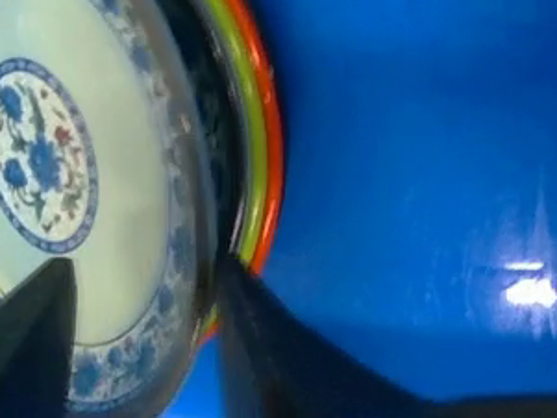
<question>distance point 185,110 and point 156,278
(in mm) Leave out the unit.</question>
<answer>46</answer>
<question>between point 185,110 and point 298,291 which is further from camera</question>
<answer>point 298,291</answer>
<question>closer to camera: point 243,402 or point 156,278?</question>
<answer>point 243,402</answer>
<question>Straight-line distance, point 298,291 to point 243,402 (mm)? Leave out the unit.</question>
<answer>137</answer>
